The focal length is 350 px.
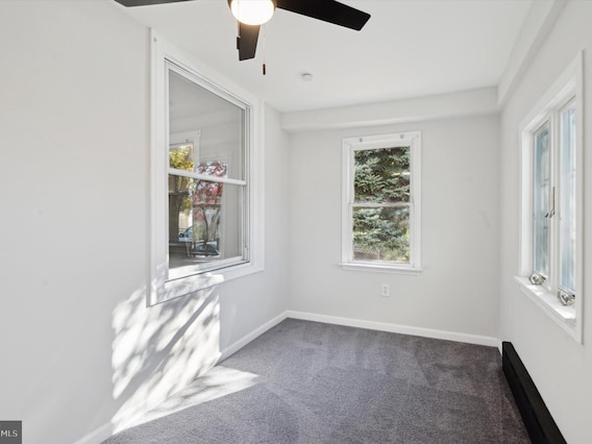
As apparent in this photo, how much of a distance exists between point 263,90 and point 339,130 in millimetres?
1149

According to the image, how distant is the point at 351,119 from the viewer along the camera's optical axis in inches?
156

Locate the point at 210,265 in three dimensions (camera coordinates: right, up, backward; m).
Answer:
(-0.77, -0.38, -3.09)

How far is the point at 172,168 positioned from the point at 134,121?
46 centimetres

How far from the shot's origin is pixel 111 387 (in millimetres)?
2066

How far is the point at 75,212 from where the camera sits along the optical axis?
1.85 meters

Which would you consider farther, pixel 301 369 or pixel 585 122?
pixel 301 369

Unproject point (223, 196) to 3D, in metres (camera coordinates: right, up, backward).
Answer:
(-0.68, 0.24, -3.27)

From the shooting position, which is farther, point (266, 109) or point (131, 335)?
point (266, 109)

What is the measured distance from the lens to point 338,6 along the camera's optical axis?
54.5 inches

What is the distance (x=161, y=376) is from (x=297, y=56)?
2.59 m

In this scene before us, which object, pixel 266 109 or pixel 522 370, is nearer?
pixel 522 370

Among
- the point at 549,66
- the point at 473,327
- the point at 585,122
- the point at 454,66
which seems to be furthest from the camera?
the point at 473,327

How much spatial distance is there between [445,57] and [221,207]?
224 cm

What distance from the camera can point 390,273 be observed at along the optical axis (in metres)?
4.02

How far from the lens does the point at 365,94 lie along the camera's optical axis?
3587 millimetres

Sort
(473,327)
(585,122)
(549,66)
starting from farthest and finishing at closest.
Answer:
1. (473,327)
2. (549,66)
3. (585,122)

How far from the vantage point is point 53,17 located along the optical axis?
1.72 metres

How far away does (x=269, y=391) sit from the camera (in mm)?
2625

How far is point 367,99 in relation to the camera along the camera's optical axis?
375 cm

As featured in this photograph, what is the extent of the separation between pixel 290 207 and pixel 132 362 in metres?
2.68

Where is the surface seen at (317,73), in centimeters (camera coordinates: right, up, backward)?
(18, 129, -305)

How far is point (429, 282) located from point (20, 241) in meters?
3.61
